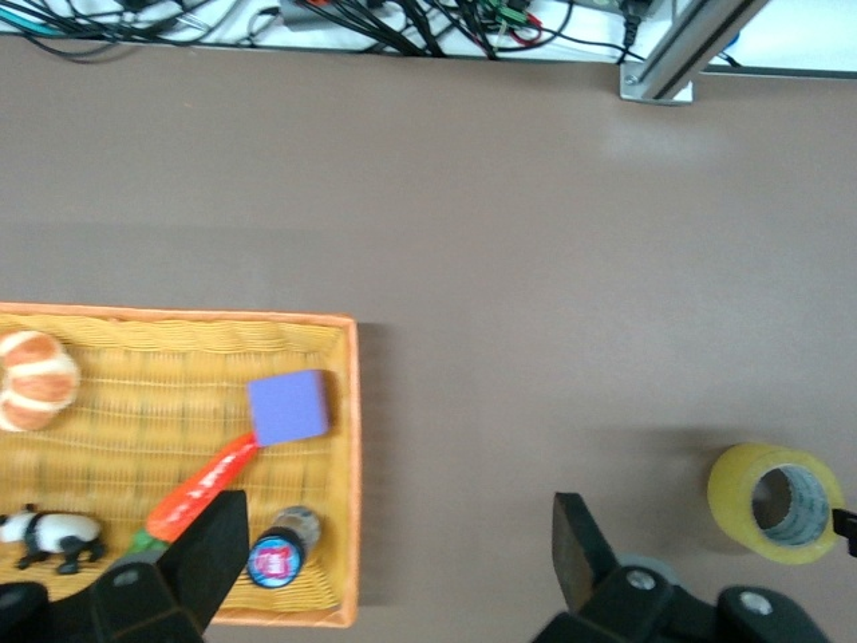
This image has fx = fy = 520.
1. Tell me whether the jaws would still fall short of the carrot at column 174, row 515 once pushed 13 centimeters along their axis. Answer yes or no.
Yes.
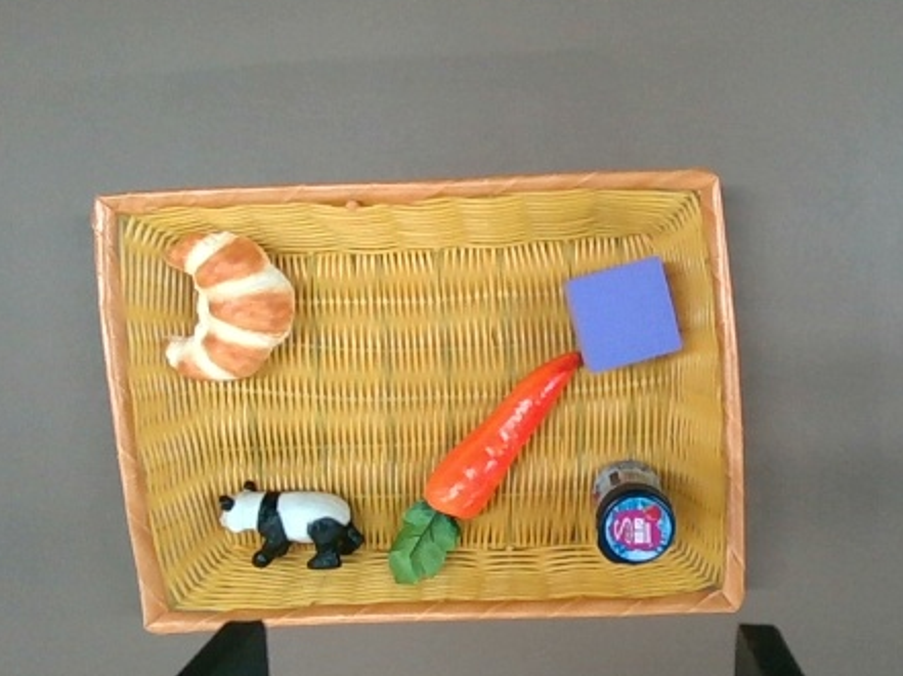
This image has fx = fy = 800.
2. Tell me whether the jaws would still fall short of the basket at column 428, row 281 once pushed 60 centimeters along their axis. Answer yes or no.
No.
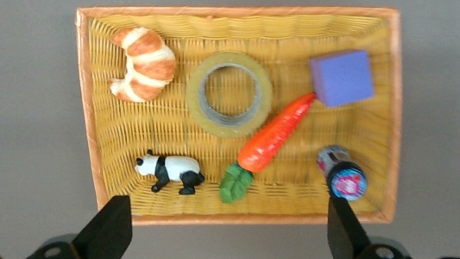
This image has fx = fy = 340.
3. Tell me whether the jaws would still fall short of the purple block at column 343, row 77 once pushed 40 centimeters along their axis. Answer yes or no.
No.
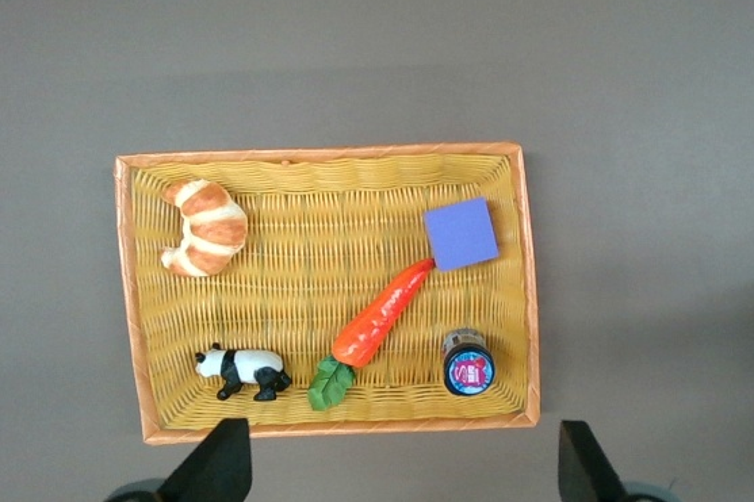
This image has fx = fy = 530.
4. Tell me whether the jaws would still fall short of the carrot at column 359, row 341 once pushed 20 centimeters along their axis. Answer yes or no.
Yes.
